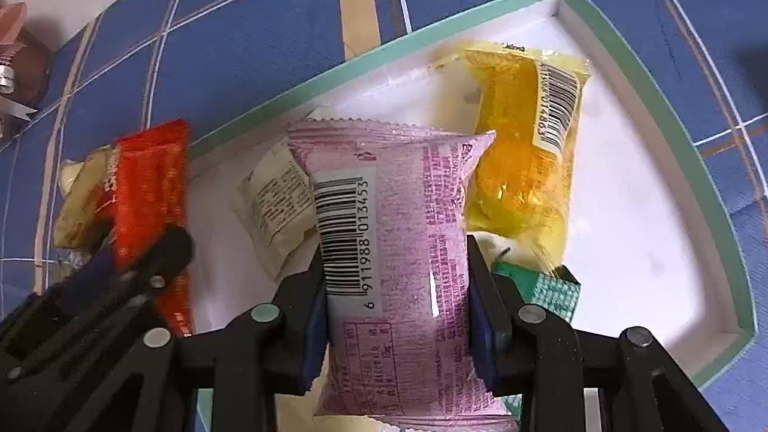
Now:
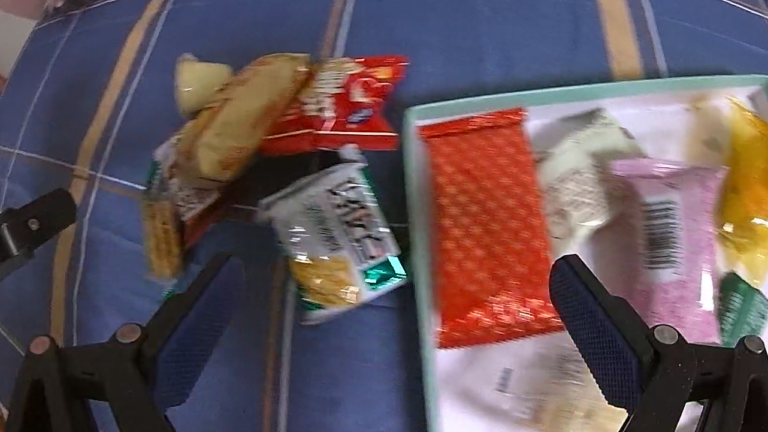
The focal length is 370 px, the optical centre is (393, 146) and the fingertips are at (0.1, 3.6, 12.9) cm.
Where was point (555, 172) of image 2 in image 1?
[259, 187]
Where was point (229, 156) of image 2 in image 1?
[72, 230]
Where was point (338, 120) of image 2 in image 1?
[119, 190]
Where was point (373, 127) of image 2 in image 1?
[137, 190]
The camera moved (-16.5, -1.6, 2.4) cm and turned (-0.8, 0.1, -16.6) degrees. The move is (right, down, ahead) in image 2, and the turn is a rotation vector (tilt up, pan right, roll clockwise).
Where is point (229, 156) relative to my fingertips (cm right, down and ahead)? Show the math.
Match in image 1: (72, 230)
Lens distortion: too large to triangulate
Depth by eye ~ 16.8 cm
Right of the camera ~ -8.0 cm
Down from the camera ~ 0.5 cm
From the fingertips = (right, down, depth) - fingertips = (-8.0, 0.5, 16.8) - (0.1, 3.6, 12.9) = (-8.1, -3.1, 3.9) cm
Would the fingertips close on that exact spot? no
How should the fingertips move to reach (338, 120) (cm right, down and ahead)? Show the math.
Match in image 1: (119, 190)
Lens distortion: too large to triangulate
Depth by eye ~ 18.2 cm
Right of the camera = (x - centre x) * depth / focal length = (338 - 393) * 18.2 / 370 = -2.7 cm
Down from the camera = (y - centre y) * depth / focal length = (120 - 146) * 18.2 / 370 = -1.3 cm
From the fingertips = (right, down, depth) - fingertips = (-2.7, -1.3, 18.2) - (0.1, 3.6, 12.9) = (-2.8, -4.9, 5.3) cm
Would the fingertips close on that exact spot? no
